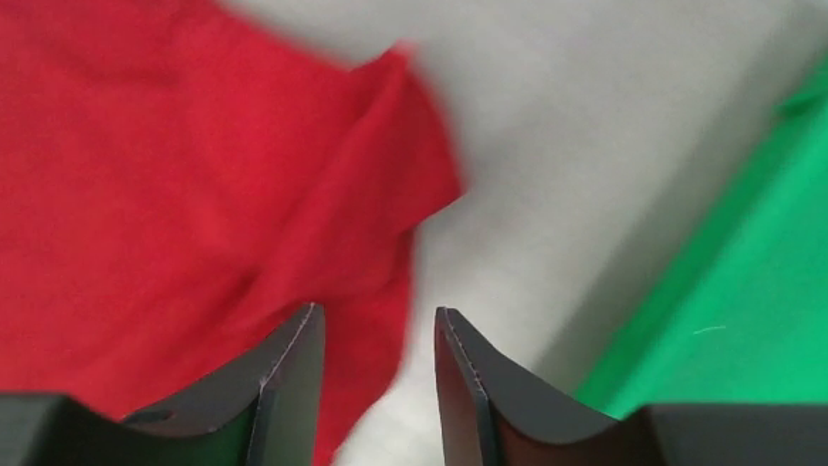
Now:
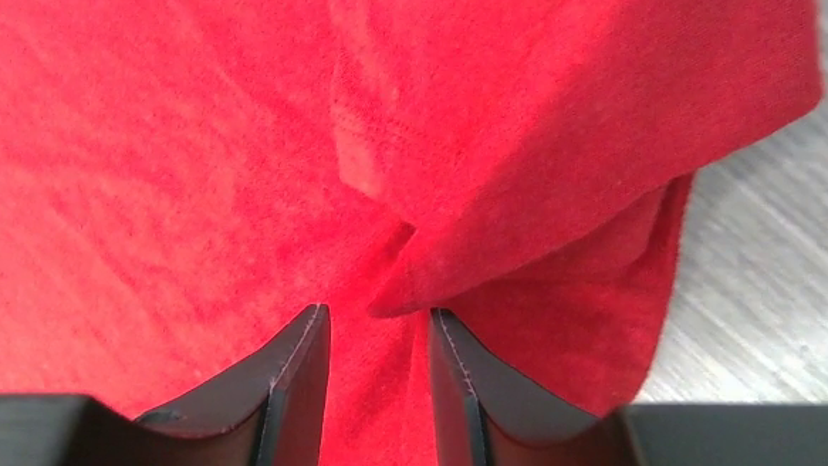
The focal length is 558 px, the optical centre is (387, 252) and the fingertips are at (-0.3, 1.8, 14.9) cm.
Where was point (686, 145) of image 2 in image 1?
[408, 211]
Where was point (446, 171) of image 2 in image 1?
[286, 225]
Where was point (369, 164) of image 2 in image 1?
[223, 227]
